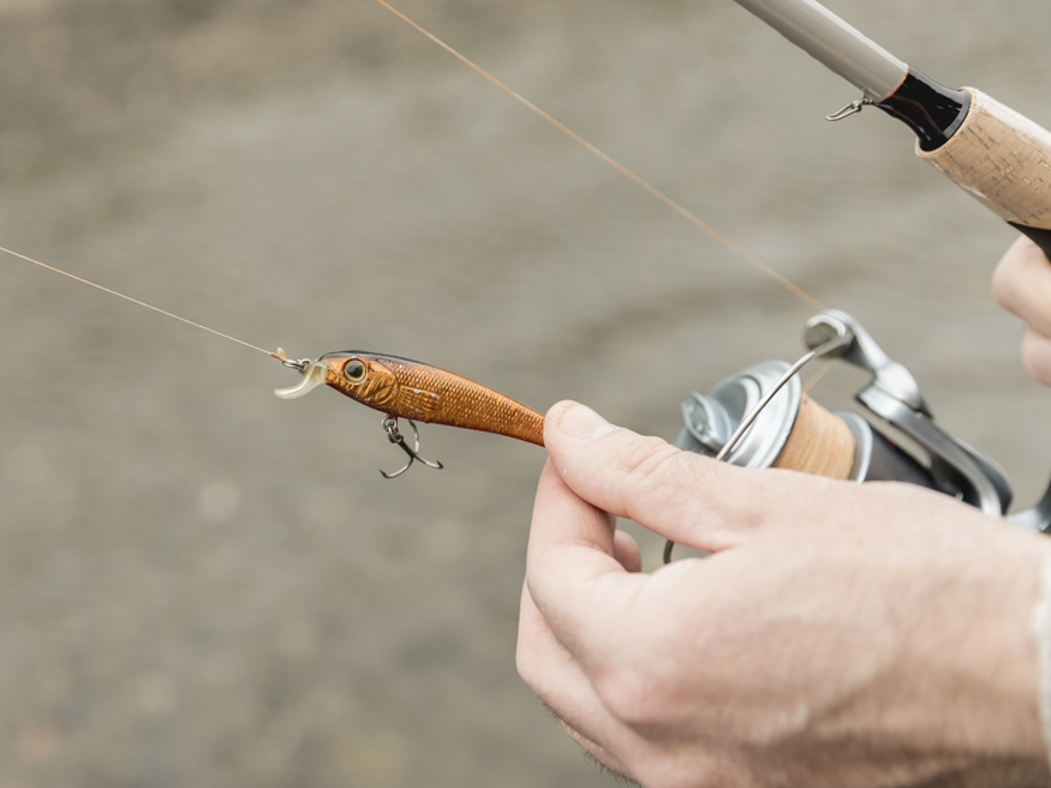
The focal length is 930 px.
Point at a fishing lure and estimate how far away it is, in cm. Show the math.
Pixel: (414, 396)
Endpoints: (276, 357), (541, 427)
Apparent size = √((541 - 276)² + (427 - 357)²) = 274 px
Real size ≈ 7.3 cm
Depth = focal length · real size / apparent size = 930 · 7.3 / 274 = 24.8 cm
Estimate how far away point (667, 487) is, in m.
0.207
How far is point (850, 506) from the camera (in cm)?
18.4
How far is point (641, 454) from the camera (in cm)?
21.6
